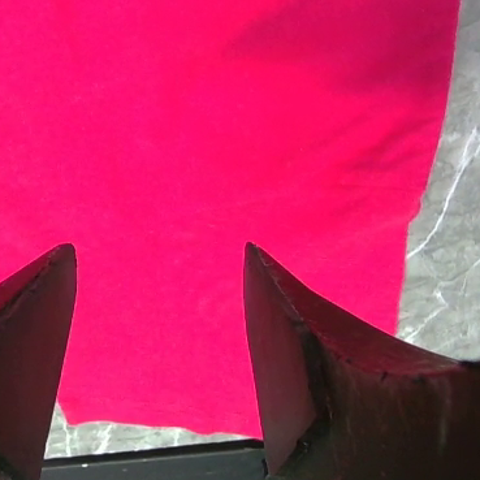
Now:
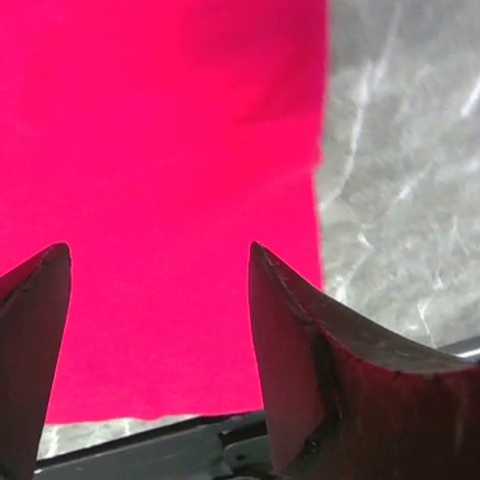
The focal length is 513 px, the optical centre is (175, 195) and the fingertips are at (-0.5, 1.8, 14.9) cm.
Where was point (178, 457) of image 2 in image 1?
[219, 475]
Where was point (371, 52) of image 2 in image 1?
[477, 122]
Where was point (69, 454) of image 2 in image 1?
[117, 454]
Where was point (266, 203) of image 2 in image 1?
[354, 247]
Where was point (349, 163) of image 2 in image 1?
[438, 221]
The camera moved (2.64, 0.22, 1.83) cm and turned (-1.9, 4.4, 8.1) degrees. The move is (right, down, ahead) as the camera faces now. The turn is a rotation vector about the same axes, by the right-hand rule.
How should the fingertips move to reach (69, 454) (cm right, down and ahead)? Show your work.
Same point in image 1: (117, 454)
Lens distortion: small
Without the rotation = (117, 454) rotated by (1.9, -4.4, -8.1) degrees = (114, 443)
Shift in x = 114 - 69 = 45 px
Pixels from centre = 114 - 175 = -61 px
Depth = (focal length × move right - pixels from centre × move ahead) / shift = (513 × 2.64 - (-61) × 1.83) / 45 = (1354.32 - (-111.63)) / 45 = 1465.95 / 45 = 32.6 cm
Right of the camera ≈ -6.8 cm
Down from the camera ≈ 16.7 cm
From the fingertips = (right, down, depth) - fingertips = (-6.8, 16.7, 32.6) - (-0.5, 1.8, 14.9) = (-6.3, 14.9, 17.7) cm
Between the fingers? no
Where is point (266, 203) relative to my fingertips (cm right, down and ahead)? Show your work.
Same point in image 1: (354, 247)
Lens distortion: small
Without the rotation = (354, 247) rotated by (1.9, -4.4, -8.1) degrees = (315, 207)
Shift in x = 315 - 266 = 49 px
Pixels from centre = 315 - 175 = 140 px
Depth = (focal length × move right - pixels from centre × move ahead) / shift = (513 × 2.64 - 140 × 1.83) / 49 = (1354.32 - 256.2) / 49 = 1098.12 / 49 = 22.4 cm
Right of the camera = (x - centre x) × depth / focal length = (266 - 175) × 22.4 / 513 = 4.0 cm
Down from the camera = (y - centre y) × depth / focal length = (203 - 195) × 22.4 / 513 = 0.3 cm
From the fingertips = (right, down, depth) - fingertips = (4.0, 0.3, 22.4) - (-0.5, 1.8, 14.9) = (4.5, -1.5, 7.5) cm
Between the fingers? no
